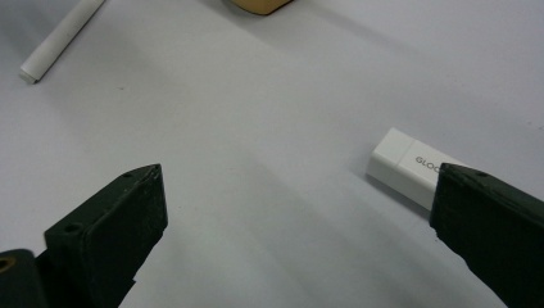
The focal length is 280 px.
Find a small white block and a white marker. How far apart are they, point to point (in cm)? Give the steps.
Small white block: at (405, 166), depth ≈ 11.9 cm
White marker: at (60, 39), depth ≈ 21.8 cm
Offset across the image ≈ 24.2 cm
Depth offset = 21.8 - 11.9 = 9.9 cm
Straight-line distance = √(offset across the image² + depth offset²) = √(24.2² + 9.9²) = 26.1 cm
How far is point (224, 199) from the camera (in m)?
0.142
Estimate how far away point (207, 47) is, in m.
0.203
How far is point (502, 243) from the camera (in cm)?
6.5
